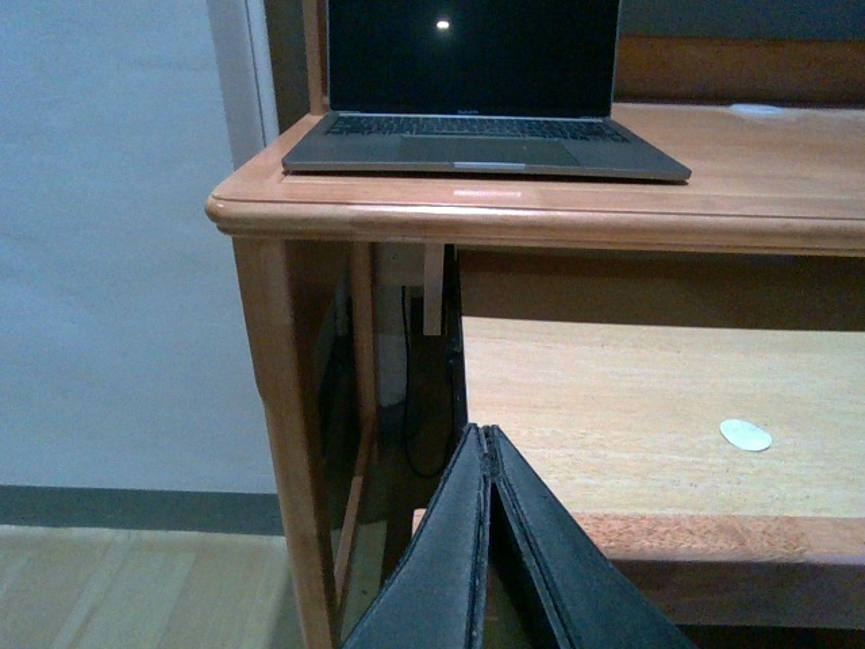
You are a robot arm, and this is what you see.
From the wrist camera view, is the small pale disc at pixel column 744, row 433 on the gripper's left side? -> No.
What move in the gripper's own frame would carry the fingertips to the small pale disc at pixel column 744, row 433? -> Right 15.7 cm, then down 11.9 cm, then forward 14.2 cm.
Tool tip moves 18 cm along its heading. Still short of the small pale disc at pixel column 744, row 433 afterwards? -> No.
